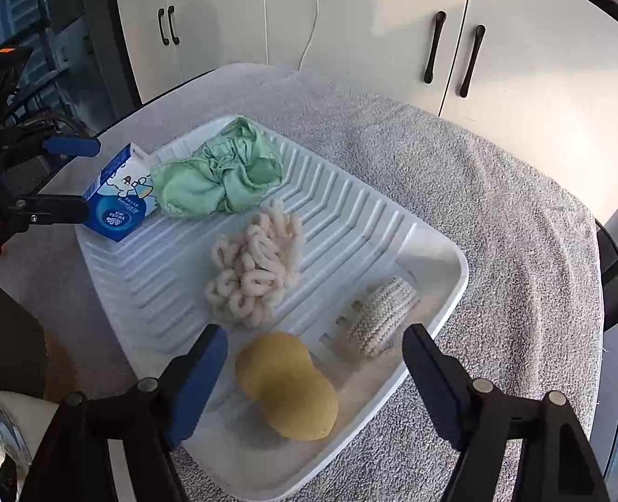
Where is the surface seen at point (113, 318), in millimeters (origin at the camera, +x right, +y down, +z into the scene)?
(-119, 40, 140)

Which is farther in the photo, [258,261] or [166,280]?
[166,280]

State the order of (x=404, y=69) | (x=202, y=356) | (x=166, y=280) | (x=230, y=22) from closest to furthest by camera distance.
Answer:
1. (x=202, y=356)
2. (x=166, y=280)
3. (x=404, y=69)
4. (x=230, y=22)

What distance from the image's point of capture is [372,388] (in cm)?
12.9

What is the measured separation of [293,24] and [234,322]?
0.548 m

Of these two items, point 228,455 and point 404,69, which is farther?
point 404,69

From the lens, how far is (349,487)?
0.116 metres

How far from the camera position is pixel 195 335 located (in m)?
0.166

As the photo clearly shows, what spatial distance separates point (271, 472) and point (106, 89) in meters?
1.358

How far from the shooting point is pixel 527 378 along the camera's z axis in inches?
5.62

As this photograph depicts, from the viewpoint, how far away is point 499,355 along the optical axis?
15.7 cm

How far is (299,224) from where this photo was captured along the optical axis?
172 millimetres

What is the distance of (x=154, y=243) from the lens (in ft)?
0.687

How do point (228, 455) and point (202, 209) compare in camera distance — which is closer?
point (228, 455)

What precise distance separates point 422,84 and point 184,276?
17.82 inches

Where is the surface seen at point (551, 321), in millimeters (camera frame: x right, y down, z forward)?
(200, 58, 167)

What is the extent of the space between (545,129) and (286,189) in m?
0.415

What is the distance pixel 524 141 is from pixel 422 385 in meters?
0.457

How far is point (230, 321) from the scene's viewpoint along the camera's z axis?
173mm

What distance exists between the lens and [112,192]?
0.562ft

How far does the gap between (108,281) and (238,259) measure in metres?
0.103

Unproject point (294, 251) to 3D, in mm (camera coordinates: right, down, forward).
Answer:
(-8, 1, 164)

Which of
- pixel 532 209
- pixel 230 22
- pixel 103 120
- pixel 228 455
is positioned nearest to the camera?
pixel 228 455
